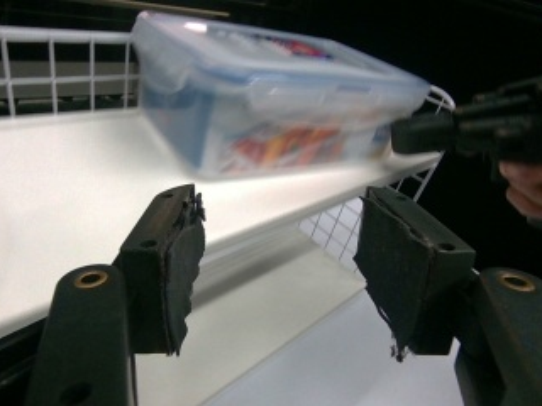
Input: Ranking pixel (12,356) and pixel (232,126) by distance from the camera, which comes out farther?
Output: Pixel (232,126)
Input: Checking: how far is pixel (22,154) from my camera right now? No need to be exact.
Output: 8 inches
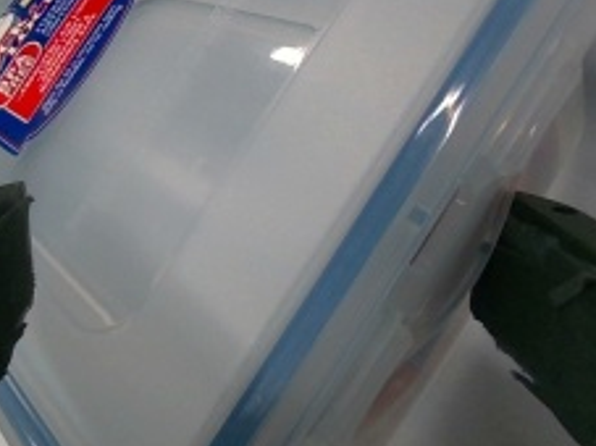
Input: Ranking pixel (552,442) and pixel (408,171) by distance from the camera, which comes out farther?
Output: Pixel (552,442)
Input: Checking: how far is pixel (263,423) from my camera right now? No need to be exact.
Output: 3 inches
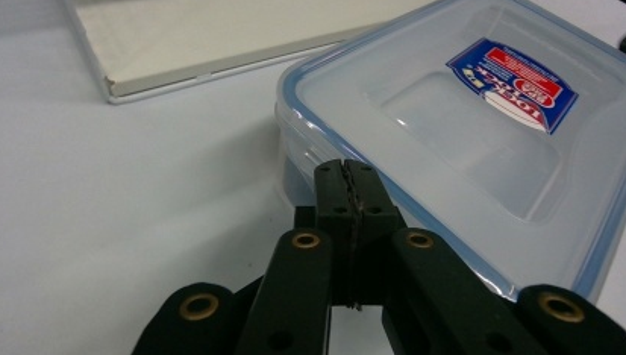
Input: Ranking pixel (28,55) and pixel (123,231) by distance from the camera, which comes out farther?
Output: Pixel (28,55)
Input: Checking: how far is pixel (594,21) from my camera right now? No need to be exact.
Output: 15 inches
